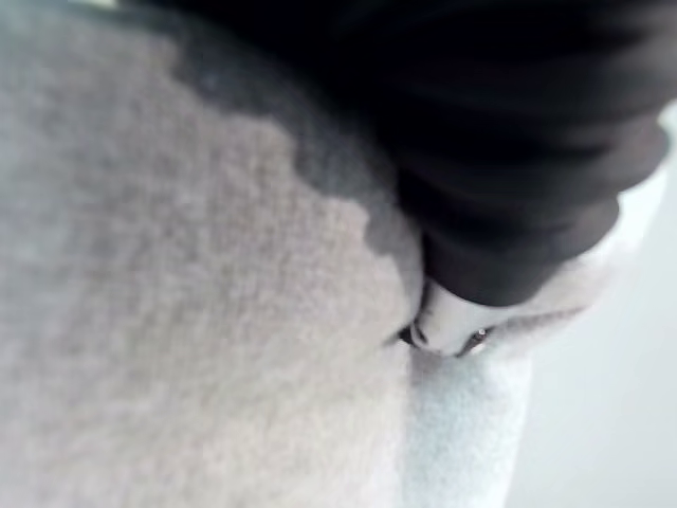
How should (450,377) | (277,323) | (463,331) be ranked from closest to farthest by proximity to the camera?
(277,323), (463,331), (450,377)

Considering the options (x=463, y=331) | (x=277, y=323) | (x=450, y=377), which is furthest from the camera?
(x=450, y=377)

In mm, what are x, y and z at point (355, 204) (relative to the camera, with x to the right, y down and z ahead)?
(2, -13, 67)

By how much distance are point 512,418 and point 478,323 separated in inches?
1.96

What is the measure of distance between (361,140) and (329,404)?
65mm

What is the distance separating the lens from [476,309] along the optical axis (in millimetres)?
78

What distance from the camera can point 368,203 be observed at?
2.68 inches

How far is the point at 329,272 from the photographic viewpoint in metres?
0.07

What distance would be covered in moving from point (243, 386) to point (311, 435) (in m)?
0.03

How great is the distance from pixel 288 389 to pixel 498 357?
70 millimetres

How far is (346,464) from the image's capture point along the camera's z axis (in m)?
0.09

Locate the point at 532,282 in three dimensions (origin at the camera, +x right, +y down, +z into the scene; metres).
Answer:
(0.038, 0.004, 0.066)

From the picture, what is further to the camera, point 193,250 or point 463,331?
point 463,331

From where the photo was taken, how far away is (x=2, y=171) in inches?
1.66

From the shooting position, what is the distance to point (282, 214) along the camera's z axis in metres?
0.06

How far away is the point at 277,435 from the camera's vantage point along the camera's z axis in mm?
74

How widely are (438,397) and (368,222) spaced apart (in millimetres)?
71

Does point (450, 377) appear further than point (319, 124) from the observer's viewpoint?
Yes

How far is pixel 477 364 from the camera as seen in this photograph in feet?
0.35

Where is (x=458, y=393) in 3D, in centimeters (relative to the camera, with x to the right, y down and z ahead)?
(3.7, 4.3, 10.7)

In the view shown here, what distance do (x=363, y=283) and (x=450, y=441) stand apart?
0.07 meters

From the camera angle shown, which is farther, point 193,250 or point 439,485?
point 439,485

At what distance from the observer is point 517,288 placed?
0.07 m
